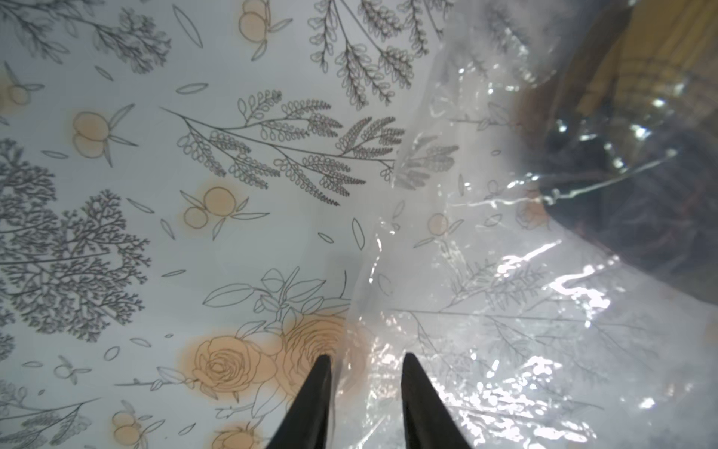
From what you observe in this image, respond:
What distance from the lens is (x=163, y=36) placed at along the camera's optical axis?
0.085m

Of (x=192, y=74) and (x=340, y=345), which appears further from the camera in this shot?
(x=340, y=345)

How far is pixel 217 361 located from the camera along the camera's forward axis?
108 millimetres

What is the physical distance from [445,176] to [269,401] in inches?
4.79

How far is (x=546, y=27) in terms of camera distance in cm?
9.8

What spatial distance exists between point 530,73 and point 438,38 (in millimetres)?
41

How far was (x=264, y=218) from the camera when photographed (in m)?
0.100

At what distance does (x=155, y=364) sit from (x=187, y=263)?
0.145 feet

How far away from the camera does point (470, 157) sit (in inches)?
4.12

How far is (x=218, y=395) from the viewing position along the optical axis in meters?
0.111

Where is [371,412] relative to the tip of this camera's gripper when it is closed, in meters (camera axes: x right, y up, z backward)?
(0.005, -0.035, -0.026)

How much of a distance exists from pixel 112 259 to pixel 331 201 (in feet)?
0.282

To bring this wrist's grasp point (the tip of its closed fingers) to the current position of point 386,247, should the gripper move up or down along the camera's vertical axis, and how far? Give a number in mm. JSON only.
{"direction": "up", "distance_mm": 40}

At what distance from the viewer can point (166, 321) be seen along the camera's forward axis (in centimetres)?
10.2

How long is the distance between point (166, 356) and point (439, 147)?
13.9 cm

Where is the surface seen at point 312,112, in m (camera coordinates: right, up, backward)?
(-0.019, 0.039, -0.095)

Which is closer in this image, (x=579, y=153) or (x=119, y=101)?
(x=119, y=101)

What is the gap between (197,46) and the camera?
0.087 meters

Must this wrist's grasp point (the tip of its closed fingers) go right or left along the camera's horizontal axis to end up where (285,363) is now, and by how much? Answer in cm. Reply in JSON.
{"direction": "left", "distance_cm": 3.4}

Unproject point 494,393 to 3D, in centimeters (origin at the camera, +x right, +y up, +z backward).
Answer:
(6.7, -8.1, -12.7)

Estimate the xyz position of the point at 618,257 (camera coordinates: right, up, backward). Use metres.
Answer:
(0.124, -0.016, -0.121)

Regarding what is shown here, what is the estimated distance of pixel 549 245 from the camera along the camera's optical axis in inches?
4.57

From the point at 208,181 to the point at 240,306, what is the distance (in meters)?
0.049

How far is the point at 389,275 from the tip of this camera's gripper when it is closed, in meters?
0.035
